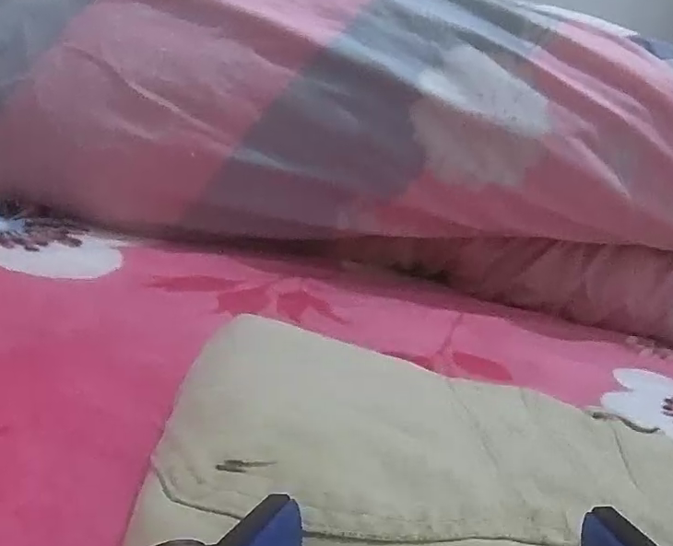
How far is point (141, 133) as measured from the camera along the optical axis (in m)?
0.512

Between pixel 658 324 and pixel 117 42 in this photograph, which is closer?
pixel 117 42

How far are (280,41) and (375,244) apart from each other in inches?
9.81

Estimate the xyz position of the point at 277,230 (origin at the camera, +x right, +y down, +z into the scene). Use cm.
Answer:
(-5.1, -3.6, 59.0)

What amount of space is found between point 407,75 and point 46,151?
293 millimetres

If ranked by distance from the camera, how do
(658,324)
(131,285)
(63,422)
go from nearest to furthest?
(63,422) → (131,285) → (658,324)

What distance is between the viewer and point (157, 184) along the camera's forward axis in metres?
0.531

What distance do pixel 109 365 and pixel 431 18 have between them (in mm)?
412

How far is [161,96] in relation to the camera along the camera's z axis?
0.511 meters

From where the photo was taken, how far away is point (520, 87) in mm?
573

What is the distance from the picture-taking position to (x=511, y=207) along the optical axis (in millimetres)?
615

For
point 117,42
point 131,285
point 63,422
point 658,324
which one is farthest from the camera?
point 658,324

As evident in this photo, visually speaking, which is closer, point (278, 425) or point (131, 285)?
point (278, 425)

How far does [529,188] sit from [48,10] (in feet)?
1.456

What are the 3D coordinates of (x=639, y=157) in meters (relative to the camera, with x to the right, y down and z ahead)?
(0.283, -0.116, 0.608)

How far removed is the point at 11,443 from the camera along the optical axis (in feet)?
0.667

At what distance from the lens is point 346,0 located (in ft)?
1.799

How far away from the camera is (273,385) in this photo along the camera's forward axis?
0.709ft

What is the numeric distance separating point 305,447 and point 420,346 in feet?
1.048

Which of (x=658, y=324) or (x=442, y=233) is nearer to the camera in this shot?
(x=442, y=233)

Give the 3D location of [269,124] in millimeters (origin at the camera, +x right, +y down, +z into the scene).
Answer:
(-54, -116, 533)

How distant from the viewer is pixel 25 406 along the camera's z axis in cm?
23.1

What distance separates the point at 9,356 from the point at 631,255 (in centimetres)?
64.7
